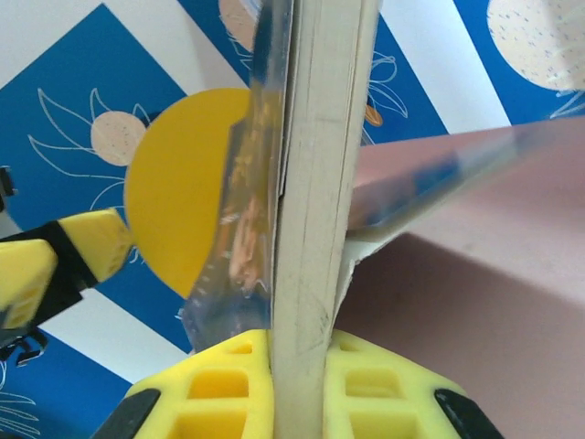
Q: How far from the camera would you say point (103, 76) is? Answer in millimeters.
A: Approximately 657 millimeters
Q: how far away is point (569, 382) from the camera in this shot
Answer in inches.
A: Approximately 4.3 inches
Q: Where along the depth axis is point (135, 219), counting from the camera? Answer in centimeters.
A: Approximately 28.8 centimeters
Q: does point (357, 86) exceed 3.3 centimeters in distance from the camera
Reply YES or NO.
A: YES
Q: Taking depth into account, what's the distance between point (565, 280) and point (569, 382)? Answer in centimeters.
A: Approximately 3.8 centimeters
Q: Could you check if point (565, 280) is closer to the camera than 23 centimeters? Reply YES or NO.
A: YES
